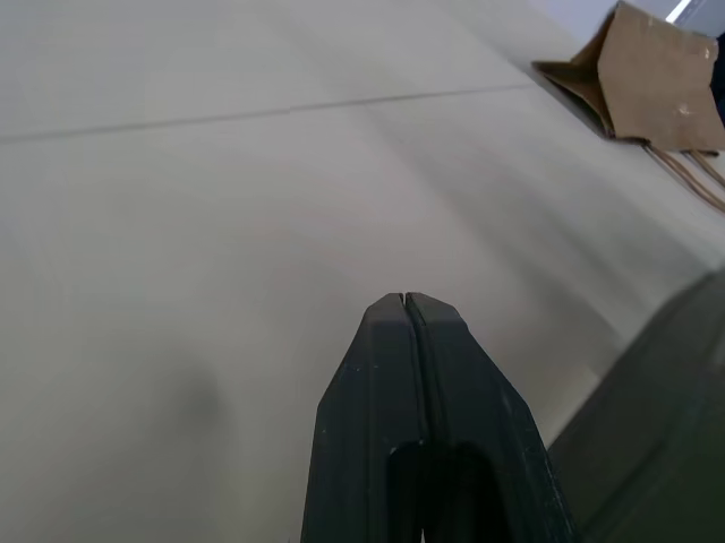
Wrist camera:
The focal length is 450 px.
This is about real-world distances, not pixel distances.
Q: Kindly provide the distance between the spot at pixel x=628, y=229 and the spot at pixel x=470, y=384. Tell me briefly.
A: Close to 11.3 inches.
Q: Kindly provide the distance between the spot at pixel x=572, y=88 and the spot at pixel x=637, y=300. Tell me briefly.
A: Close to 11.4 inches.
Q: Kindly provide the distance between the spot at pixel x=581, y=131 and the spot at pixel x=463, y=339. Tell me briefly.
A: Close to 16.0 inches.
